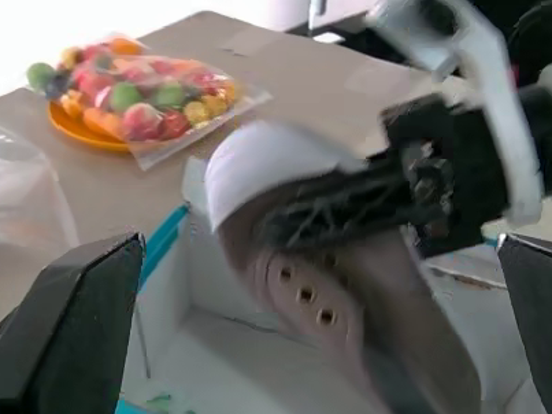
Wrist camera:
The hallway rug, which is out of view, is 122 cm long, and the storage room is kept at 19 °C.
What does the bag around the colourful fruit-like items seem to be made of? It seems to be made of clear plastic.
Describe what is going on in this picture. A black robotic gripper is holding a brownish-grey shoe with a pale toe over a light-coloured bin with teal edges. Behind it is a table with a clear bag of colourful, fruit-like items and an orange plate. Two dark gripper fingers show at the left and right edges of the view.
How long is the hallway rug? 122 cm
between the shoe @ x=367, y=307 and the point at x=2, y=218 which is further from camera the point at x=2, y=218
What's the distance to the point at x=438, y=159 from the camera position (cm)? ~18.4 centimetres
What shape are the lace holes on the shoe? Small and round
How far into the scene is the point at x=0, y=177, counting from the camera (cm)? ~37.7 centimetres
